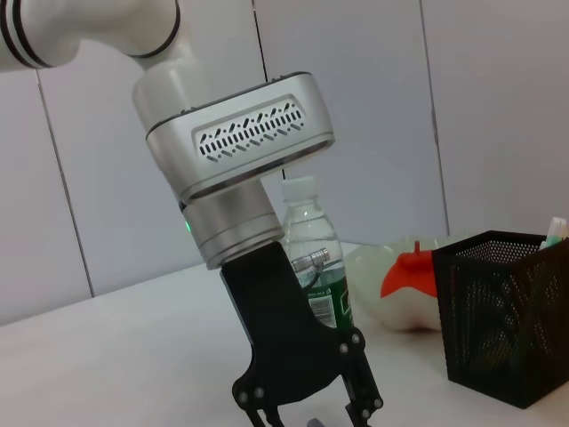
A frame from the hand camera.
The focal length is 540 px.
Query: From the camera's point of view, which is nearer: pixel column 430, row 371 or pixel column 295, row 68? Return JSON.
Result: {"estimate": "pixel column 430, row 371"}
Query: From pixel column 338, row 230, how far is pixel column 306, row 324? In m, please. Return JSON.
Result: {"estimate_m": 0.663}
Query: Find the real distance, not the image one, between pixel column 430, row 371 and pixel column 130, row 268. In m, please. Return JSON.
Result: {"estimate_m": 0.625}
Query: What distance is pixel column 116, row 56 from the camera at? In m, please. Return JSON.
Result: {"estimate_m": 0.893}
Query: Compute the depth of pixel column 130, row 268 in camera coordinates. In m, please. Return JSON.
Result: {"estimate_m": 0.942}
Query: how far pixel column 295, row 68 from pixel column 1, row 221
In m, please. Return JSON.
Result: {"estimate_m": 0.542}
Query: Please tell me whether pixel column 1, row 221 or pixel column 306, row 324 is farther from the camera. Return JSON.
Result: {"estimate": "pixel column 1, row 221"}
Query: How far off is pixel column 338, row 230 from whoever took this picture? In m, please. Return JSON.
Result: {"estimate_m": 0.972}
